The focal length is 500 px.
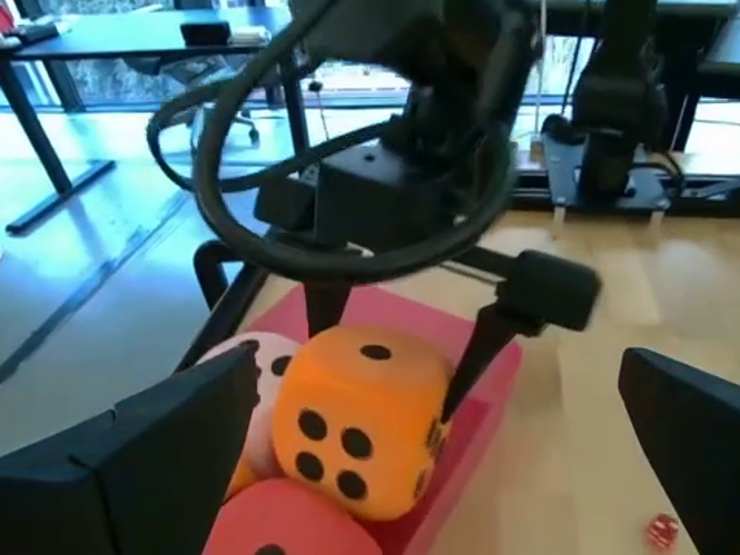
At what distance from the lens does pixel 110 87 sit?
3207 millimetres

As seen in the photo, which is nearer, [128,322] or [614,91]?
[614,91]

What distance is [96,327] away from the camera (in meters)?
1.83

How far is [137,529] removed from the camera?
6.8 centimetres

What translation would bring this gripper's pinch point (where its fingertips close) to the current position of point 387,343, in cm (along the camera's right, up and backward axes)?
(-0.4, -1.4, -15.5)

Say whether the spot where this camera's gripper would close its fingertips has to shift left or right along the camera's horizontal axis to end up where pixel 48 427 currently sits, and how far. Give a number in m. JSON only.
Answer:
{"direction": "left", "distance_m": 0.962}

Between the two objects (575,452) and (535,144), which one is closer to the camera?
(575,452)

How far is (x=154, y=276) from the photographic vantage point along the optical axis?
2062mm

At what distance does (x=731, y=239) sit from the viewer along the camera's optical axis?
1.730 ft

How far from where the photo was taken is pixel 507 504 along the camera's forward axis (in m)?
0.32

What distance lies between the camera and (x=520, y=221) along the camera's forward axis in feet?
1.92

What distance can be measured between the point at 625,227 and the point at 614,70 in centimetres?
17.1

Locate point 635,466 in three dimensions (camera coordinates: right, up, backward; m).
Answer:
(0.183, -0.130, -0.334)

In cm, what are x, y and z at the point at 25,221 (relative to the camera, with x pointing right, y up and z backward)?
(-162.7, 26.6, -239.6)

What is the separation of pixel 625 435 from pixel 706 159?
0.46 m

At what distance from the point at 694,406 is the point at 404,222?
0.14 metres

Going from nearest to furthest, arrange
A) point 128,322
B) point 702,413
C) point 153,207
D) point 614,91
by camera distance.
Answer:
point 702,413, point 614,91, point 128,322, point 153,207

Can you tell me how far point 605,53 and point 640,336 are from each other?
282 millimetres

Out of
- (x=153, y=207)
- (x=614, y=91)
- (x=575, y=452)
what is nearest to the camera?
(x=575, y=452)

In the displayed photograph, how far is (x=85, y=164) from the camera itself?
2809mm

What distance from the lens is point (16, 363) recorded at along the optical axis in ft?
5.62

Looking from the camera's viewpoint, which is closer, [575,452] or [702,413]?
[702,413]

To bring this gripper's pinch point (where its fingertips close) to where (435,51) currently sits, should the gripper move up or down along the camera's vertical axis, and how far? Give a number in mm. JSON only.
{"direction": "up", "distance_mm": 114}

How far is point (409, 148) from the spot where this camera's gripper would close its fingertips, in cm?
14.2

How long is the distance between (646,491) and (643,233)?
321 millimetres

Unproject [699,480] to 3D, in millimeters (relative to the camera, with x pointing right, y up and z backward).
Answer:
(55, -34, -81)

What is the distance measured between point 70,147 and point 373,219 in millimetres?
3438
